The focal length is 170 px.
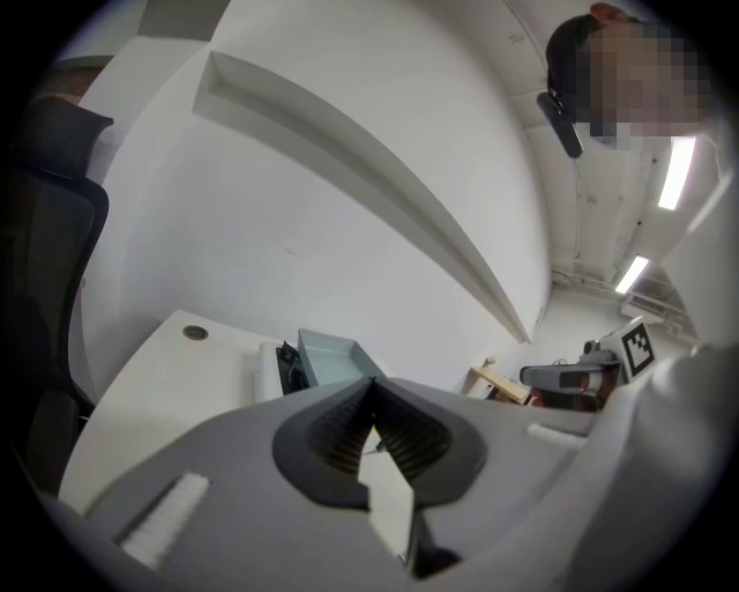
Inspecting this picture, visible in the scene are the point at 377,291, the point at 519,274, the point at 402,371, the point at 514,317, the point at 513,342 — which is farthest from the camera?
the point at 513,342

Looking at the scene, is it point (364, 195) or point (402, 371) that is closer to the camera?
point (364, 195)

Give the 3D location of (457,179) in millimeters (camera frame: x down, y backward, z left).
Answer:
(-540, -680, -402)

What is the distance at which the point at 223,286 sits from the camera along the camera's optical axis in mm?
473

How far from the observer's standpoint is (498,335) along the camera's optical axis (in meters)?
1.970

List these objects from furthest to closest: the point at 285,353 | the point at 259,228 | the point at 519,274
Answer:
the point at 519,274 > the point at 259,228 > the point at 285,353

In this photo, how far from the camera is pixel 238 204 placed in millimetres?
439

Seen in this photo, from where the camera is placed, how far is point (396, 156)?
50.7 cm

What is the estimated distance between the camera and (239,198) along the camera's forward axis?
1.430ft

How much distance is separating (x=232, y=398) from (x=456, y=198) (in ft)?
3.346

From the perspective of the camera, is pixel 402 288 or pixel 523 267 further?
pixel 523 267

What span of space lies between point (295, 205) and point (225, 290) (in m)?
0.374

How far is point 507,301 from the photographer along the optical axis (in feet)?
4.766

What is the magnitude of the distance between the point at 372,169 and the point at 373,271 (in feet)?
1.436

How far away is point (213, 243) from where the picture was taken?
427 mm

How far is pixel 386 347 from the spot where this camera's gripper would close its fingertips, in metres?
0.848

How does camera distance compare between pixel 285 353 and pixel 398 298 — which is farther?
pixel 398 298

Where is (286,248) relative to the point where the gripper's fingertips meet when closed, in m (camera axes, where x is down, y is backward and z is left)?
(-0.216, -0.448, 0.303)

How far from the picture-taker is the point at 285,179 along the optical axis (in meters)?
0.495

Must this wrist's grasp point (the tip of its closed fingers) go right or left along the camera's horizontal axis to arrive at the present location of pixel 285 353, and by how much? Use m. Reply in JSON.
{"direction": "left", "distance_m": 0.193}

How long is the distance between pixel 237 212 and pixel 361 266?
1.652 feet

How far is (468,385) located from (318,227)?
2323 mm

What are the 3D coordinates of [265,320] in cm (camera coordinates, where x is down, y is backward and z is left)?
(9.4, -57.1, 38.9)

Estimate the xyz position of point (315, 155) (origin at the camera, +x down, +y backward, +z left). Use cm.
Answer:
(-50.8, -51.8, 20.5)

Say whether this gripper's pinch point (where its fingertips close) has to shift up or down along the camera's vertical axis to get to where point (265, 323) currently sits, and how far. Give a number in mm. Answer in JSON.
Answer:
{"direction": "down", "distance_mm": 50}

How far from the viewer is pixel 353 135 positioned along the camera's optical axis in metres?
0.473

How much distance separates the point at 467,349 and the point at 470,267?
826mm
